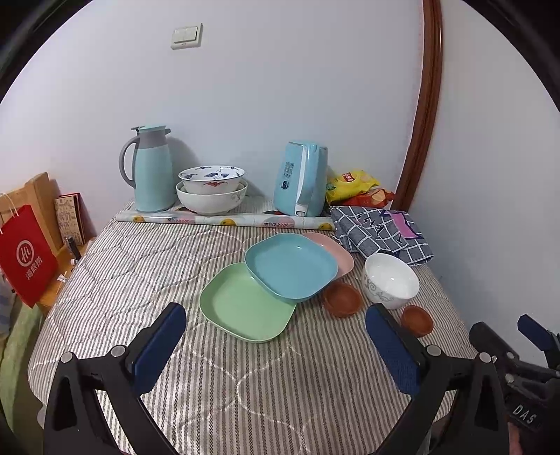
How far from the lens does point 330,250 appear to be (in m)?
0.473

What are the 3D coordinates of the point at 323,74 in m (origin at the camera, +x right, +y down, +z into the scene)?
(0.139, -0.501, 0.483)

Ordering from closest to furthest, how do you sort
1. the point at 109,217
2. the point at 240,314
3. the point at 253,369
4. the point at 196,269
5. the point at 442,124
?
the point at 253,369
the point at 240,314
the point at 196,269
the point at 442,124
the point at 109,217

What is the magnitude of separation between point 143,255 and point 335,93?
68.1 centimetres

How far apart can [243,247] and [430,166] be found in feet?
2.242

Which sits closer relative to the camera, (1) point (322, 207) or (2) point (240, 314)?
(2) point (240, 314)

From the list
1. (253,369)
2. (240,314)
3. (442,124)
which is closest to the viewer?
(253,369)

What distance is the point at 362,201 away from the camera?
0.582 metres

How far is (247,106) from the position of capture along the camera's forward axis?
0.526 m

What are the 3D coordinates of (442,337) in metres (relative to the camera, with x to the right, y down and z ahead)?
(0.332, 0.189, 0.304)

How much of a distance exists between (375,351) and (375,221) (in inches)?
13.60

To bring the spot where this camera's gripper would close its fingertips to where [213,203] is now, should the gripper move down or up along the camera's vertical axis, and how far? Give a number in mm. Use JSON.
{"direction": "up", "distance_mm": 128}

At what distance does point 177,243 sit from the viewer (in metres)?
0.449

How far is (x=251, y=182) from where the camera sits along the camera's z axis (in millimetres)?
667

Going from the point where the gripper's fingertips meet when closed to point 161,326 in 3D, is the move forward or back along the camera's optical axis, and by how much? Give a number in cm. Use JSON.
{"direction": "back", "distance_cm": 5.0}

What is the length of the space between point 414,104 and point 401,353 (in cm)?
84.3

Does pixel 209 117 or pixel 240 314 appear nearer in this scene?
pixel 240 314

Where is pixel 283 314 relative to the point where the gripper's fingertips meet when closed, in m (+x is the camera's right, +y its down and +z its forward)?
(0.011, 0.076, 0.194)

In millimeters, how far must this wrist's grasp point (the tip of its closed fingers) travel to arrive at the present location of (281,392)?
190

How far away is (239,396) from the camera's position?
222 mm

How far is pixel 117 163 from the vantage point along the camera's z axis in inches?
21.50

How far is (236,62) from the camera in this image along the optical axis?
1.442 ft

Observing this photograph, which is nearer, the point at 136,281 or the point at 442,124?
the point at 136,281

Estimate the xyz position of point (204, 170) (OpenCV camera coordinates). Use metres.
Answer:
(-0.215, -0.218, 0.594)

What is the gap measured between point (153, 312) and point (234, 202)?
0.319 meters

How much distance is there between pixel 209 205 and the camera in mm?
489

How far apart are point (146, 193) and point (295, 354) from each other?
52.3cm
